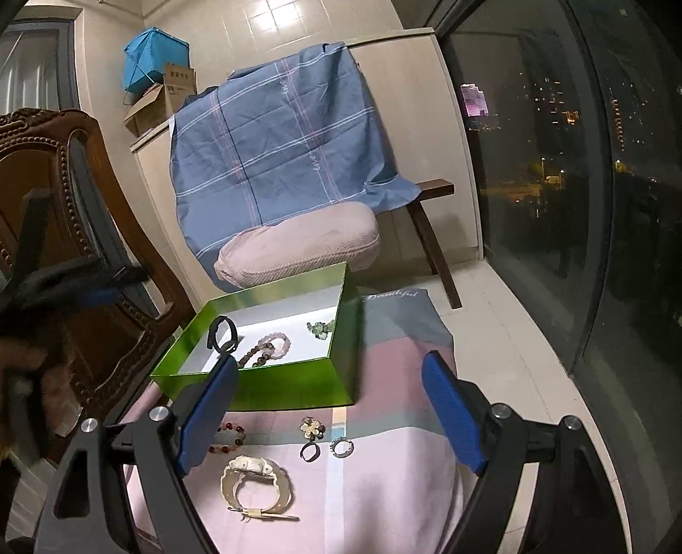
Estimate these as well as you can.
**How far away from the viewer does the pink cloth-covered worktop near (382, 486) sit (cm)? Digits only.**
18.0

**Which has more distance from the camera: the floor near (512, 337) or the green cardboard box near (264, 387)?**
floor

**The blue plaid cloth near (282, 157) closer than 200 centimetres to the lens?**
Yes.

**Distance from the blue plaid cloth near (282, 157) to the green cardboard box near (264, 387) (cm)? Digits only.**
100.2

